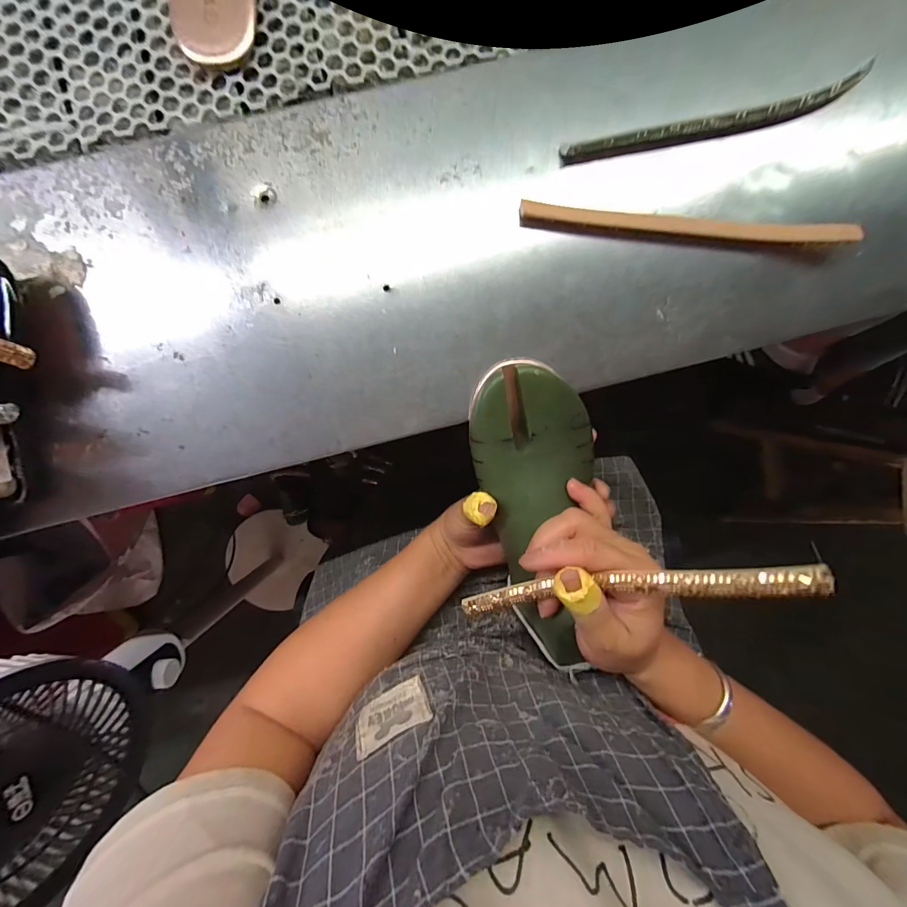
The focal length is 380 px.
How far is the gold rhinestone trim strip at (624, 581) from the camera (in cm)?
21.5
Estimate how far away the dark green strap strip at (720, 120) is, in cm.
26.6
